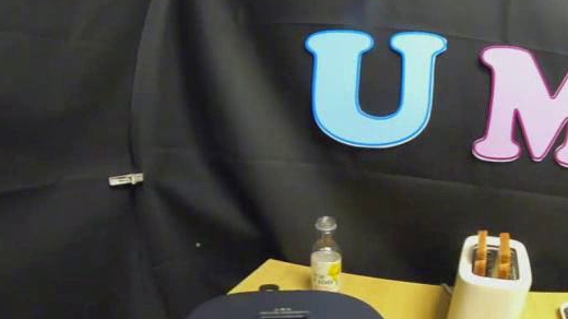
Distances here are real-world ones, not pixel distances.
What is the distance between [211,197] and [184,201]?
8.7 cm

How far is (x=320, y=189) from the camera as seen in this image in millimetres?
847

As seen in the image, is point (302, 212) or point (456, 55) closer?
point (456, 55)

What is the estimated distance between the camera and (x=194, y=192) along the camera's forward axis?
3.181 ft

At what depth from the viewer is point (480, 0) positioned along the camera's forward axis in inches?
25.01

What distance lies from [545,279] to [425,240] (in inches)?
13.01

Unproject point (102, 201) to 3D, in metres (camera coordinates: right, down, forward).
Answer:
(-0.513, 0.116, 0.868)

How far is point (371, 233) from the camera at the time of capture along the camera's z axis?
804 mm

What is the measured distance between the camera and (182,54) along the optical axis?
961mm

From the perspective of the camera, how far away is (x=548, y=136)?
0.617m

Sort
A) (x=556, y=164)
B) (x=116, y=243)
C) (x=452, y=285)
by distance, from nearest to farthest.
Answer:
(x=556, y=164)
(x=452, y=285)
(x=116, y=243)

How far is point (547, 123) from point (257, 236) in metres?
0.812

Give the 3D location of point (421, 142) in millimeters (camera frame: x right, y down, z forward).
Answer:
(307, -47, 746)

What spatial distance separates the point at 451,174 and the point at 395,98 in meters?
0.237

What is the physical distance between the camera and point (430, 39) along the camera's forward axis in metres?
0.717

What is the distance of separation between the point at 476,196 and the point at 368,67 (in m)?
0.429

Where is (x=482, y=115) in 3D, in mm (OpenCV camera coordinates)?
(434, -121, 683)

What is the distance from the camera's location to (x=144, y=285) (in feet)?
3.197

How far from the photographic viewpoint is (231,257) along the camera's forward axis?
98.5 centimetres

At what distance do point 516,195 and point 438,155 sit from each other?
212mm

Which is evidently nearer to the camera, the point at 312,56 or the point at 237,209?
the point at 312,56

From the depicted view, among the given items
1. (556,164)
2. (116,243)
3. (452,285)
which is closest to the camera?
(556,164)

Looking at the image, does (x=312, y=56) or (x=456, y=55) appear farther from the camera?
(x=312, y=56)
